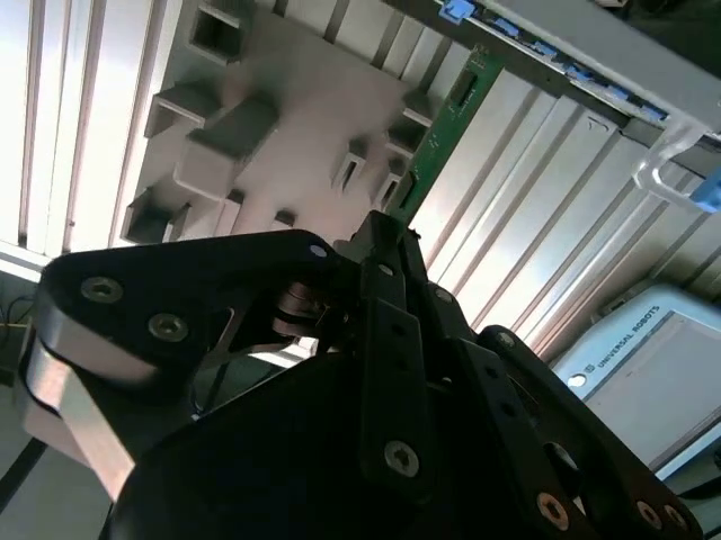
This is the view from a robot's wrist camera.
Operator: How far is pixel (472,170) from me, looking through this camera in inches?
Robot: Estimated at 14.7 inches.
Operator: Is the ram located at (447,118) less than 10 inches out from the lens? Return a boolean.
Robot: True
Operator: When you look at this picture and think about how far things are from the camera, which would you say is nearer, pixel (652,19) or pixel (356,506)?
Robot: I'd say pixel (356,506).
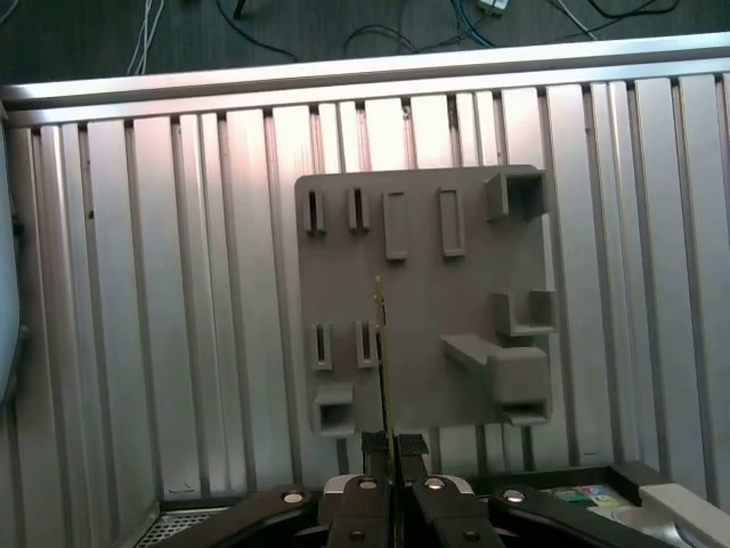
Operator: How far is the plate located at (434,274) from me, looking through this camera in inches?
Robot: Estimated at 14.9 inches.
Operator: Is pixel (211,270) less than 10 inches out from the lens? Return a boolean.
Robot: False
